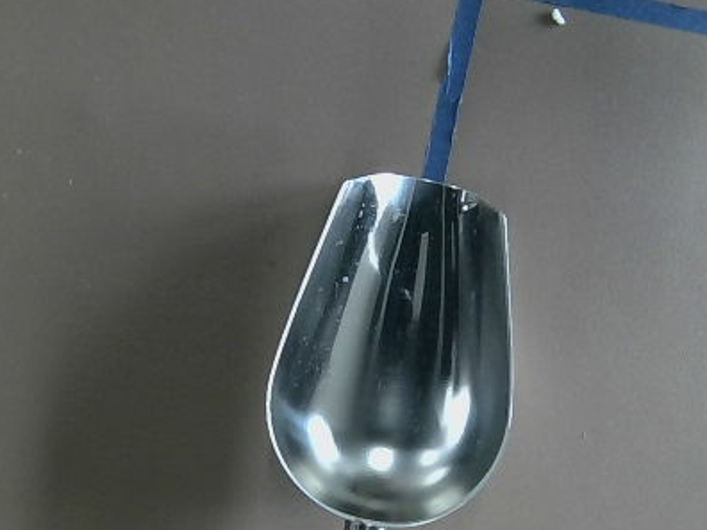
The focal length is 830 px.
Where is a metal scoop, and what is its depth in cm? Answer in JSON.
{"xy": [391, 373], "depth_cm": 34.0}
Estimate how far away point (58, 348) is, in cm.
37.2
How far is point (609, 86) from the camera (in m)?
0.36
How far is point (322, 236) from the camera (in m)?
0.34
